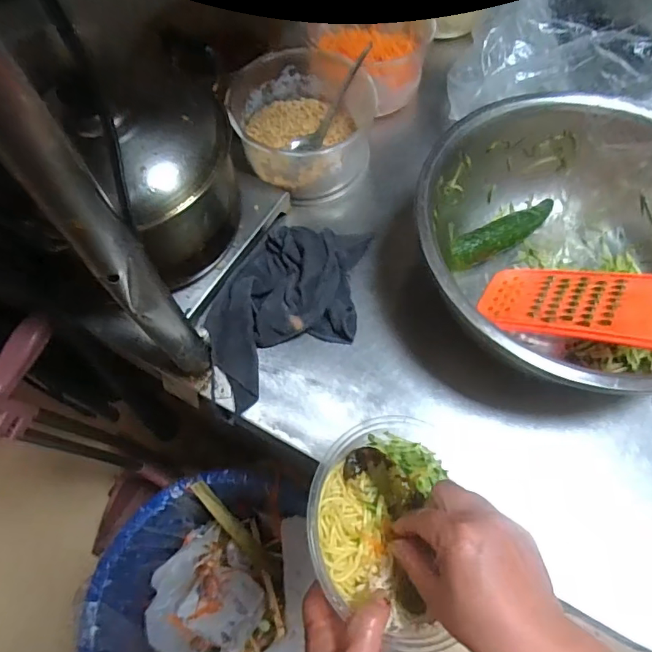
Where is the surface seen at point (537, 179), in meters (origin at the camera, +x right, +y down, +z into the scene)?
(0.259, -0.180, 0.600)

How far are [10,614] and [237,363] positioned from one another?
1.122 meters

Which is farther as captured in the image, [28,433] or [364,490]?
[28,433]

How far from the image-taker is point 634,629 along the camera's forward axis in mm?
433

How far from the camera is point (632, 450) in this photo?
0.493 m

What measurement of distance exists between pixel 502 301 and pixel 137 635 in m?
0.776

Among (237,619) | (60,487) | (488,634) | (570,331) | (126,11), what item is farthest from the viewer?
(60,487)

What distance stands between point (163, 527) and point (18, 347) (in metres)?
0.435

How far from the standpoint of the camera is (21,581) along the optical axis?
1208mm

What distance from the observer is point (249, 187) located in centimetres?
61.2

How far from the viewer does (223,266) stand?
560 mm

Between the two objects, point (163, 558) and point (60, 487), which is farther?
point (60, 487)

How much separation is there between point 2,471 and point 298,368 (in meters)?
1.195

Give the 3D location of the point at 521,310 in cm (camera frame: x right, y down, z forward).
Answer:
(20.6, -1.7, 51.7)

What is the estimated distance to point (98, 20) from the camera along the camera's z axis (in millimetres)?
570

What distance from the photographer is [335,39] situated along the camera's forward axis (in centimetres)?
72.9

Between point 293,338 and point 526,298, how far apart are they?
0.255 m

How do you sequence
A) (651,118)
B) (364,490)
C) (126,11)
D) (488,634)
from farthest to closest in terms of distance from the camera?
(126,11), (651,118), (364,490), (488,634)

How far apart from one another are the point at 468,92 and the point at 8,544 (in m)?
1.455

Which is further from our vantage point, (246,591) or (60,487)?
(60,487)

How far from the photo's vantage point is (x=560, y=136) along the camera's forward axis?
57.2 centimetres

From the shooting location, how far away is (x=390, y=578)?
0.372 m

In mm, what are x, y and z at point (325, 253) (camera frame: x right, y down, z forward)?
(-1, -83, 564)
